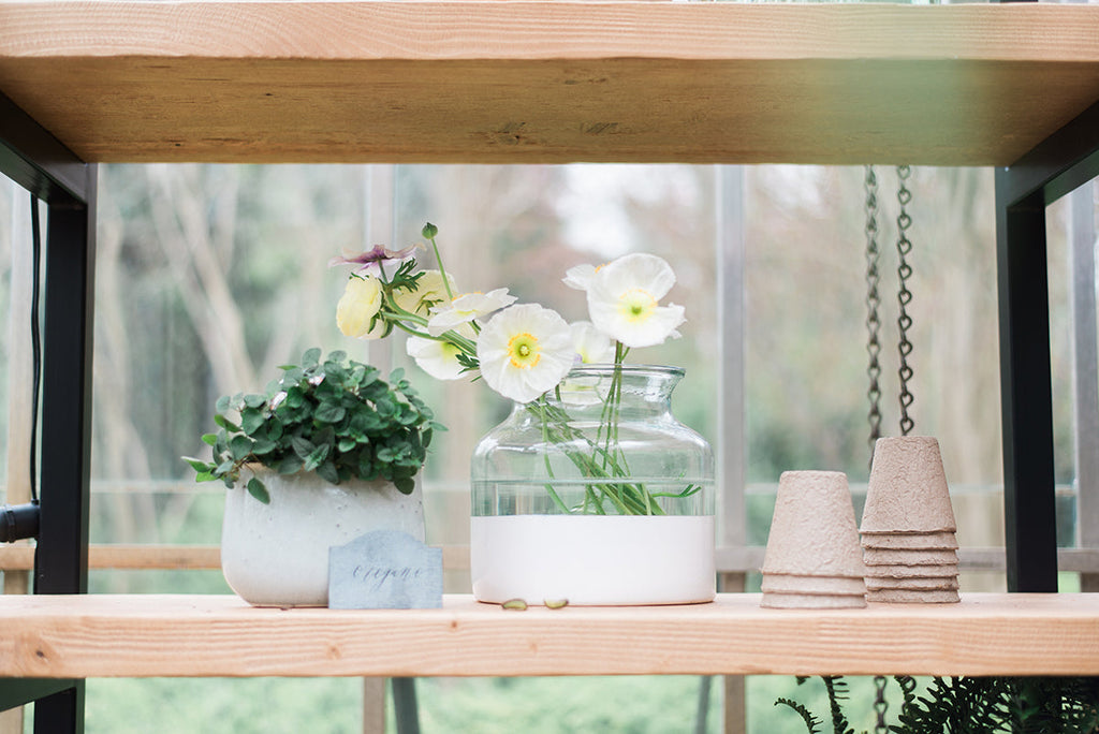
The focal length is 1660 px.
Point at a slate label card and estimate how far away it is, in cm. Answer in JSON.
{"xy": [384, 572], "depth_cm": 120.8}
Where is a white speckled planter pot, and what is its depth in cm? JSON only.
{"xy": [305, 532], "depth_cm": 123.4}
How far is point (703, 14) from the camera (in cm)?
122.7
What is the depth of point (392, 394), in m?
1.250
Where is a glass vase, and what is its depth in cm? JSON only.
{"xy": [594, 497], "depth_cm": 128.2}
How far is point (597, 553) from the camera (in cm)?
124.0
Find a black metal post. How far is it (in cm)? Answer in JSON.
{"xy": [67, 397], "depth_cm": 142.2}
